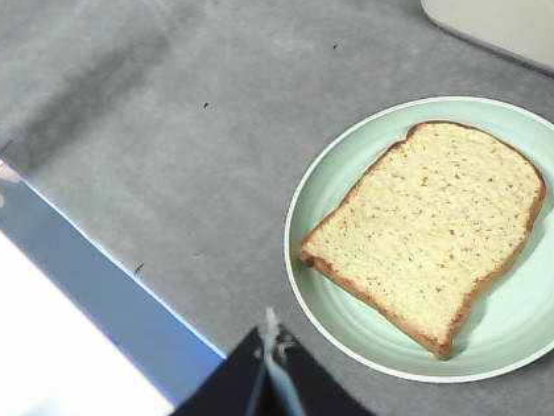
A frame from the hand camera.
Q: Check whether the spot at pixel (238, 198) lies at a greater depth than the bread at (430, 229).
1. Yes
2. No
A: 1.
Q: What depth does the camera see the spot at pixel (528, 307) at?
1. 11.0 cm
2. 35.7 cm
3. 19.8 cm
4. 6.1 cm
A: 2.
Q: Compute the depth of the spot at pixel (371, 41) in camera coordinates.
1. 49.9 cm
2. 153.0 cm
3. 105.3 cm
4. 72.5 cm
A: 1.
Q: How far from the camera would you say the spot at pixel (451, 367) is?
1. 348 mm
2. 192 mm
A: 1.
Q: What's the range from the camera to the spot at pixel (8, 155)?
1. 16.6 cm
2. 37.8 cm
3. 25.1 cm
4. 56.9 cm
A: 4.
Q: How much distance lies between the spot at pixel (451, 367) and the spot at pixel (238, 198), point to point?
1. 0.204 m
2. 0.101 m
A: 1.
